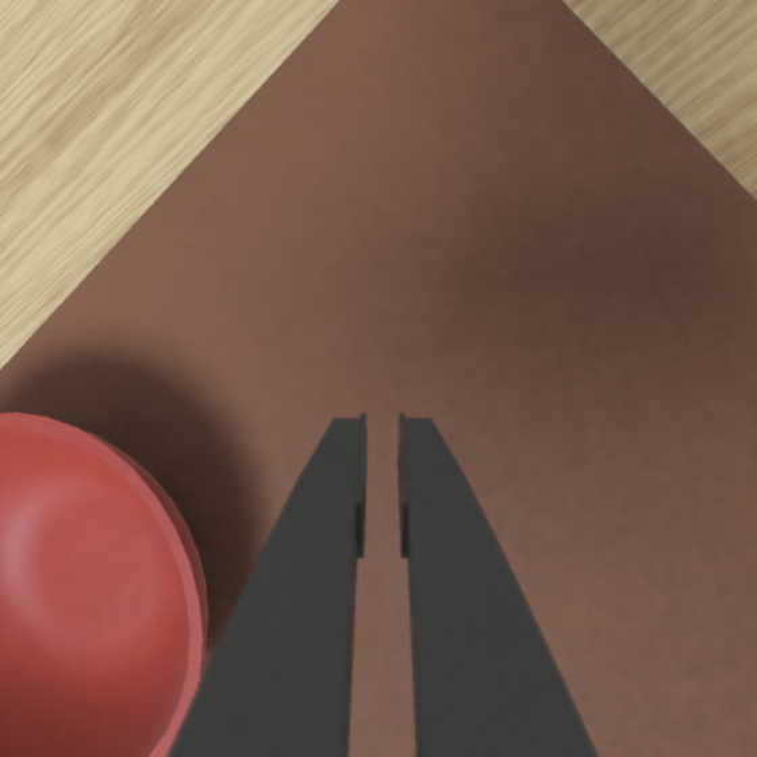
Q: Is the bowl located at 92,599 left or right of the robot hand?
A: left
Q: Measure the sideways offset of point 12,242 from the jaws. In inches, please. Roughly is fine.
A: 4 inches left
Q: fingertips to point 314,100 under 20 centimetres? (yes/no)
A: yes
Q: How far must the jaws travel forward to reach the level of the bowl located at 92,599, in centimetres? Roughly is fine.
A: 4 centimetres
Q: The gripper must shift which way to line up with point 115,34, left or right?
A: left
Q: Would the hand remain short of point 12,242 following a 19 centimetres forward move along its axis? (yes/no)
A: no
